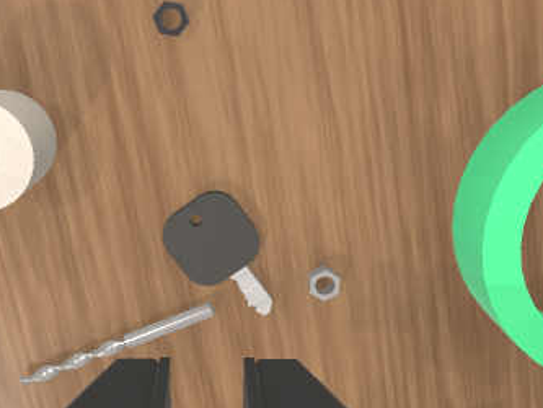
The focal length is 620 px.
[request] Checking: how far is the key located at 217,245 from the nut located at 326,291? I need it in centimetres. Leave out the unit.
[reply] 4.0
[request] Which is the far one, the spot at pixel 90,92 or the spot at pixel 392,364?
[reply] spot at pixel 392,364
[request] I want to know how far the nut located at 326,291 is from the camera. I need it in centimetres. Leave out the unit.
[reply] 21.3
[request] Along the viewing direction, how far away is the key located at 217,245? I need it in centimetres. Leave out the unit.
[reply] 20.4
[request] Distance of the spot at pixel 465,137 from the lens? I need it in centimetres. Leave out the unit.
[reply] 20.6
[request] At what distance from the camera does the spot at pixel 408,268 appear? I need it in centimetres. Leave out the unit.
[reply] 21.6
